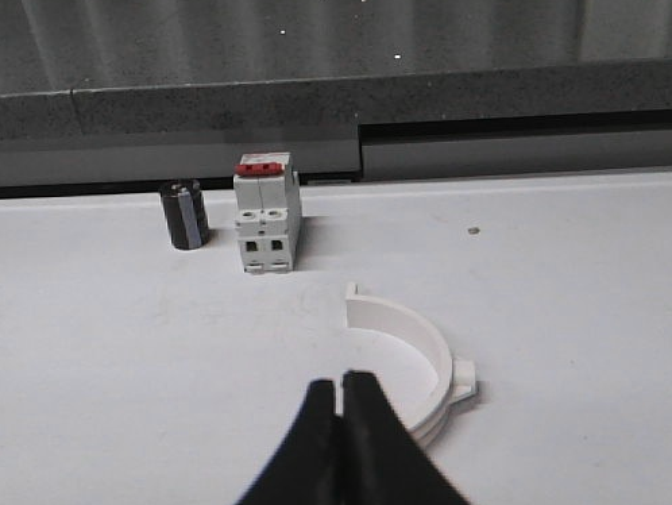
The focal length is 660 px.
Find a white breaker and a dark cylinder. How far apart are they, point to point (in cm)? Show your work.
White breaker: at (266, 180), depth ≈ 44.7 cm
Dark cylinder: at (182, 201), depth ≈ 48.5 cm
Difference in the image plane ≈ 6.6 cm
Depth difference = 48.5 - 44.7 = 3.8 cm
Straight-line distance = sqrt(difference in the image plane^2 + depth difference^2) = sqrt(6.6^2 + 3.8^2) = 7.6 cm
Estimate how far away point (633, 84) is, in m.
0.512
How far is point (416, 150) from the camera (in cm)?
56.6
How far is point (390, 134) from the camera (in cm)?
57.1
